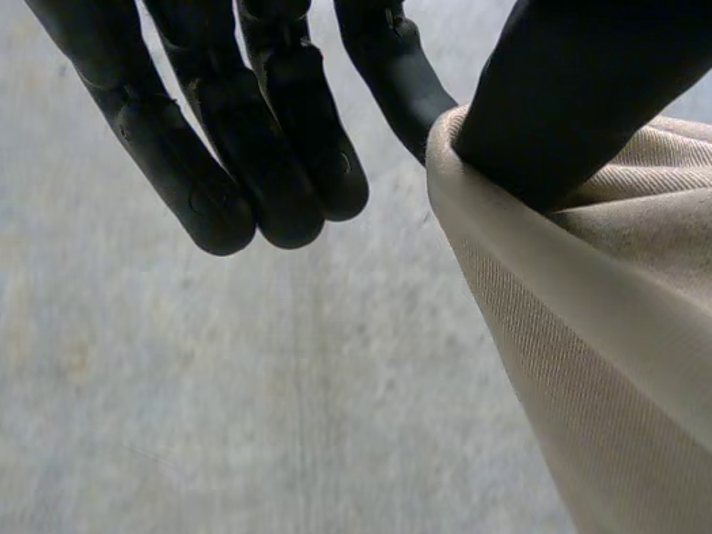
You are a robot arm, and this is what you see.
In this picture, how far from the camera is the point at (76,423)? Answer in centimetres. Tell me briefly.
Answer:
Depth: 55.0 cm.
Any idea how far the point at (27,242) is from the point at (109,196)? Answer in centimetres. Tell me briefly.
Answer:
Approximately 9.6 cm.
How far off is the point at (18,349) from the point at (324,404)? Answer in centimetres. Tell me briefly.
Answer:
33.4 cm
